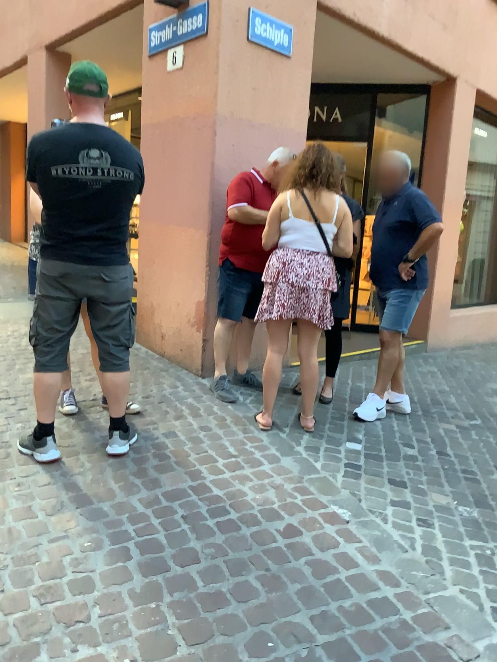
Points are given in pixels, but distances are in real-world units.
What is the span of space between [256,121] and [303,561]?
3045 millimetres

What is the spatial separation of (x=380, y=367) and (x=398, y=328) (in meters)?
0.28

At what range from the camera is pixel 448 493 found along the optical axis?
2527mm

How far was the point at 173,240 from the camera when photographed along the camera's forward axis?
4.11 meters

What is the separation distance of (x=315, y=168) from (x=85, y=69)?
130 centimetres

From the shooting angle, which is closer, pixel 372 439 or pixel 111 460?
pixel 111 460

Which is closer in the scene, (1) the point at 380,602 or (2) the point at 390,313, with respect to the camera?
(1) the point at 380,602

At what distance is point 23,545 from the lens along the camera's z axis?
1.90 m

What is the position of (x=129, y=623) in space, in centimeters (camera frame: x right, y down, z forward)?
(-34, 86, 159)

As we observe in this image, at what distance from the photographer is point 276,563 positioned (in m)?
1.88

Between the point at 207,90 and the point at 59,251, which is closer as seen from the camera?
the point at 59,251

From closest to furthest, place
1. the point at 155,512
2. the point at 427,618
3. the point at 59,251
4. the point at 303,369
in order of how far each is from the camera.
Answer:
1. the point at 427,618
2. the point at 155,512
3. the point at 59,251
4. the point at 303,369

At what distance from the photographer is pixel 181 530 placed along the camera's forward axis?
205 cm

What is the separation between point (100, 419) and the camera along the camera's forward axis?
296 cm

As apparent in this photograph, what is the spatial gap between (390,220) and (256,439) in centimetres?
166

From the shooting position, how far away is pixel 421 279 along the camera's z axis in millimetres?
3510

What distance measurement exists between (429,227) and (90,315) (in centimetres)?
212

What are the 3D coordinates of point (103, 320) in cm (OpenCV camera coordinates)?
(-67, -1, 259)

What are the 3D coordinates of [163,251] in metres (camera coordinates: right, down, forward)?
(-0.65, -0.56, 4.23)

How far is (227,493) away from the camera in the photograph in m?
2.33

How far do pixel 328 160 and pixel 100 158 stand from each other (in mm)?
1336

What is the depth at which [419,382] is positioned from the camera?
450cm

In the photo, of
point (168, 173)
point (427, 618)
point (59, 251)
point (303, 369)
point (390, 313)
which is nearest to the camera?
point (427, 618)
